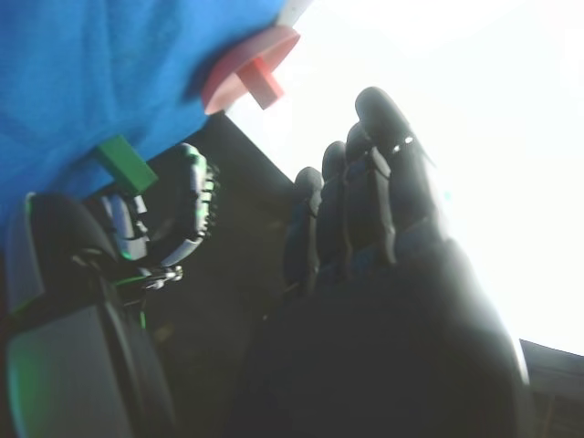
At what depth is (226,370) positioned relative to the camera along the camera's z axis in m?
0.565

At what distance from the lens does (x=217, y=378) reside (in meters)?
0.560

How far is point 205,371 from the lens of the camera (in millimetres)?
557

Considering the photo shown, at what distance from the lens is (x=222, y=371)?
563mm

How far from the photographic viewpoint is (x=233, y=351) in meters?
0.573
